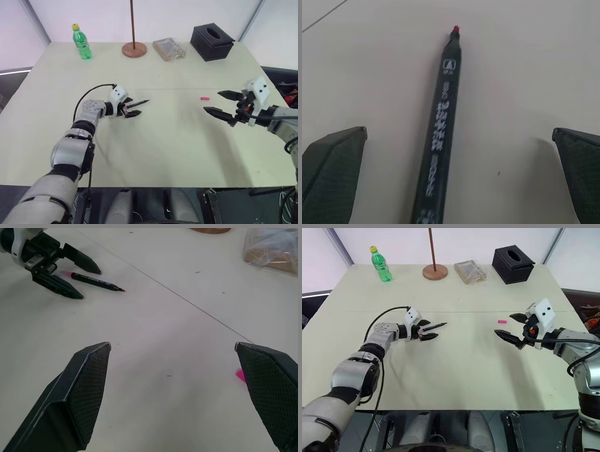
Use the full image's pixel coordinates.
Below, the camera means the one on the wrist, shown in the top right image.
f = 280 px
The camera is separated from the marker @ <438, 157> by 0.095 m.
The segment joining the marker @ <438, 157> and the surface at <339, 216> has a length of 0.037 m.
From the camera's viewpoint, the closer of the surface at <339, 216> and the surface at <560, 139> is the surface at <339, 216>.
The distance between the lens and the surface at <510, 166> is 0.108 m.
The camera sees the surface at <494, 209> at a depth of 0.098 m.
The range from the camera to the surface at <406, 157> is 0.108 m.
The camera depth at the surface at <342, 184> is 0.075 m.
